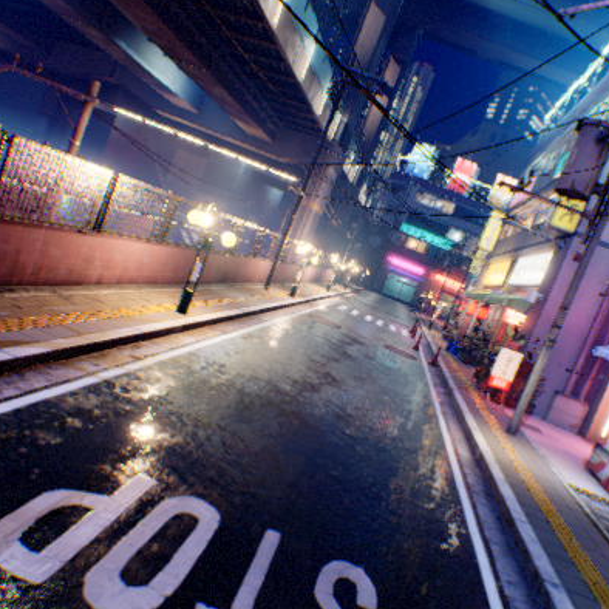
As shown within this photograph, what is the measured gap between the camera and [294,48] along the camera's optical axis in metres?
21.7

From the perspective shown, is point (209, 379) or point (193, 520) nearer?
point (193, 520)

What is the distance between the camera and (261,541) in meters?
4.40

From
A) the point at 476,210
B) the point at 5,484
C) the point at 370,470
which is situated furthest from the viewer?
the point at 476,210

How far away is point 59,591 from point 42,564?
0.26m

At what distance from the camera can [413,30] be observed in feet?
150

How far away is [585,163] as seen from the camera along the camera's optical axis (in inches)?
399

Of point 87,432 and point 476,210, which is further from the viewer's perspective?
point 476,210

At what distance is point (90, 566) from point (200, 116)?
115ft

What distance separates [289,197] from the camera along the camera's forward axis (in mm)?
62698

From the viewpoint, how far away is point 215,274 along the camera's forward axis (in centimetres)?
1646

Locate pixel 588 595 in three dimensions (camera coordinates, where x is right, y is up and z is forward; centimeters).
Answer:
(302, -310, 486)

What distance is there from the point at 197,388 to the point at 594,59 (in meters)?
46.8

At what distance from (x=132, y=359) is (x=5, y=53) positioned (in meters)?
40.6

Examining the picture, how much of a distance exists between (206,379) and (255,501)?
10.9ft

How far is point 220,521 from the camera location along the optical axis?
14.8 ft

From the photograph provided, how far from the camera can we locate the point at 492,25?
134ft

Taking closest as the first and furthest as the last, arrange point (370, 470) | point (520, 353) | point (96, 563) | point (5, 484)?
point (96, 563)
point (5, 484)
point (370, 470)
point (520, 353)

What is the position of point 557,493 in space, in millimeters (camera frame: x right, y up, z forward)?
(4314, -3228, 7875)

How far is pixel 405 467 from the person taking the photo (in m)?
7.28

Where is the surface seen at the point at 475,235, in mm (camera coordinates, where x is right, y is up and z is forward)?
(22616, 8973, 62624)

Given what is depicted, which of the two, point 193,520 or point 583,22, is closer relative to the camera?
point 193,520

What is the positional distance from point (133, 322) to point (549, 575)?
24.0 ft
